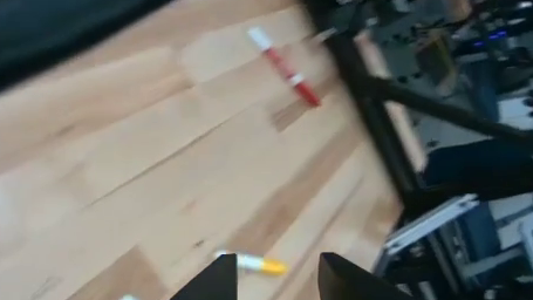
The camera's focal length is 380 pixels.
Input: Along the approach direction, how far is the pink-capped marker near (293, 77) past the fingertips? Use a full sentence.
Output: Measured along the approach axis, the fingertips are short of the pink-capped marker near (293, 77) by 41.9 centimetres.
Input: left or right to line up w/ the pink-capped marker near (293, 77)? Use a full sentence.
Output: To bring the tool in line with the pink-capped marker near (293, 77), nudge it right.
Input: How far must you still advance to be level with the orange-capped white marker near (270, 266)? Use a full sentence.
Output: Looking down the gripper's axis, the fingertips are behind the orange-capped white marker near (270, 266) by 23.2 centimetres.
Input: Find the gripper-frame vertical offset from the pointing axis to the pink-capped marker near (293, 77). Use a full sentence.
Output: The up/down move of the end effector in its own frame that lines it up with the pink-capped marker near (293, 77) is 4.4 centimetres up.
